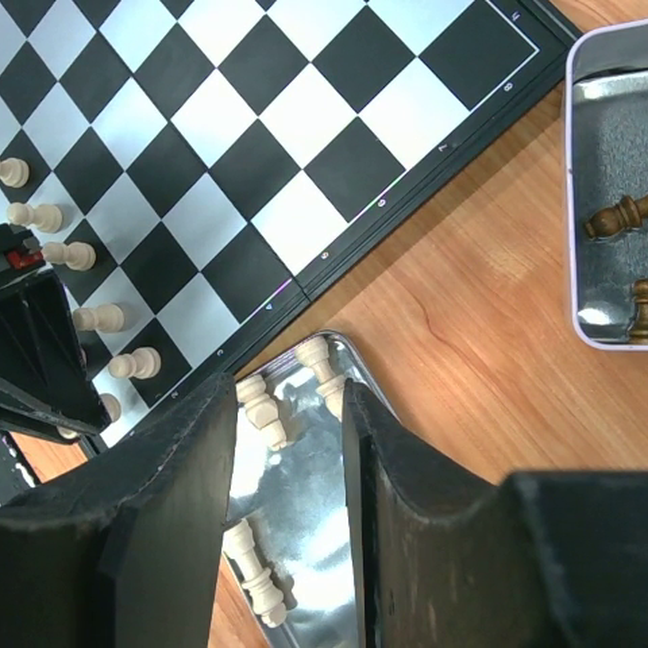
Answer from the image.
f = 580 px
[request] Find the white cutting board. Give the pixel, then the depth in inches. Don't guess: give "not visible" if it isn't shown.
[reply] not visible
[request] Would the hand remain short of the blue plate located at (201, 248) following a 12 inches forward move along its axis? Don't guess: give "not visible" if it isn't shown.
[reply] not visible
[request] Where in the image do you see the board, and how far from the camera (in inches)? Don't guess: give "not visible" if it isn't shown.
[reply] (284, 122), 11 inches
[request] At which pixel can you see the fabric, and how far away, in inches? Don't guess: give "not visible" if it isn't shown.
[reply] not visible
